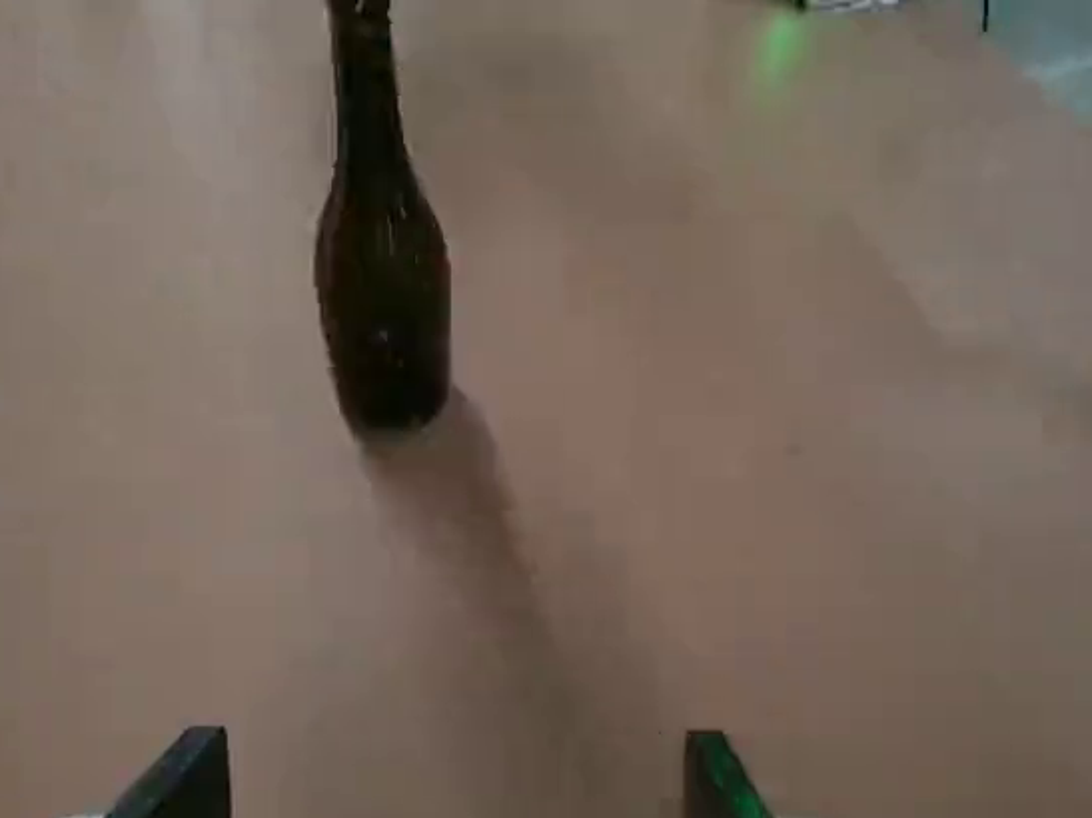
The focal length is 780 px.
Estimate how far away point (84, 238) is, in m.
0.66
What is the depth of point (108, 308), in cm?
61.9
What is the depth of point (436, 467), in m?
0.56
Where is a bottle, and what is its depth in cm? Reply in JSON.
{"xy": [382, 268], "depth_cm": 45.1}
